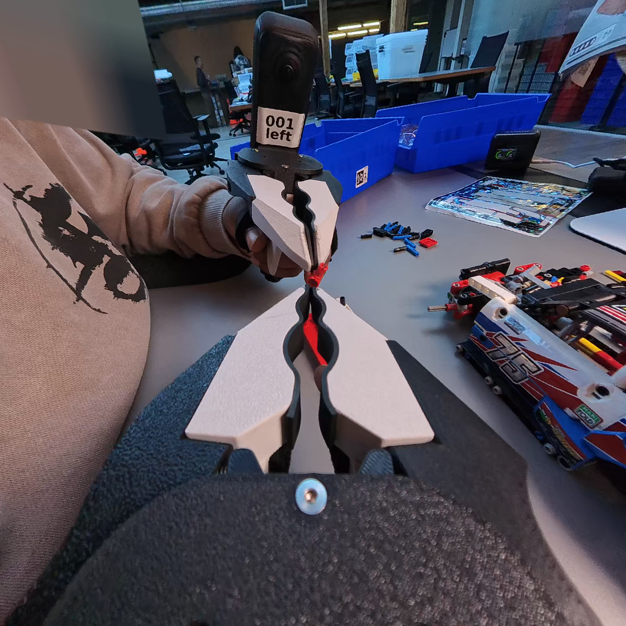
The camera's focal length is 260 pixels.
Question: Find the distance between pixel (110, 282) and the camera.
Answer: 24.8 cm

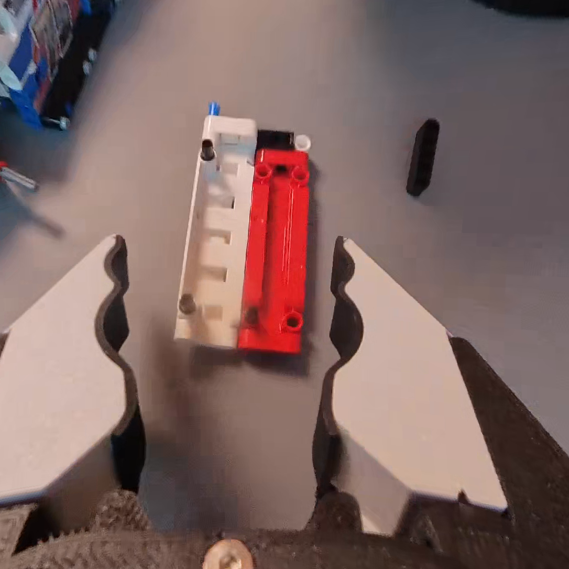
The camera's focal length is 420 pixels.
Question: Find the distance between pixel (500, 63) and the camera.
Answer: 24.1 cm

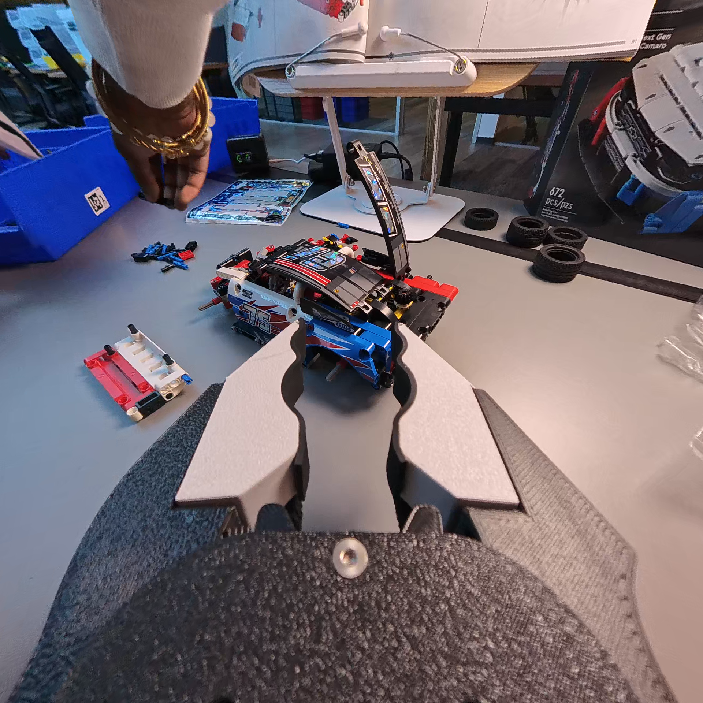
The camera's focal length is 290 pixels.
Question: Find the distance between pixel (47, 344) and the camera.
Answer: 28.6 cm

